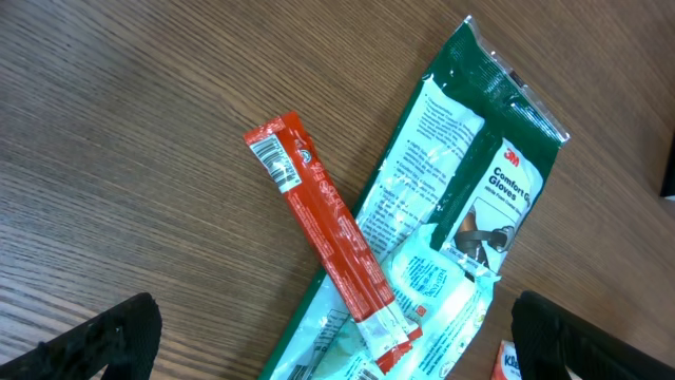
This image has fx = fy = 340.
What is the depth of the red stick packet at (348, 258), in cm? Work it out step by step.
Real size ≈ 15.2 cm
Endpoints: (268, 122), (404, 353)
Apparent size = √((404 − 268)² + (353 − 122)²) = 268 px
Depth = focal length × real size ÷ apparent size = 340 × 15.2 ÷ 268 = 19.3 cm
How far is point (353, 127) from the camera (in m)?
0.214
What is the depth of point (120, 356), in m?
0.074
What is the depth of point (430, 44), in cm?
22.8
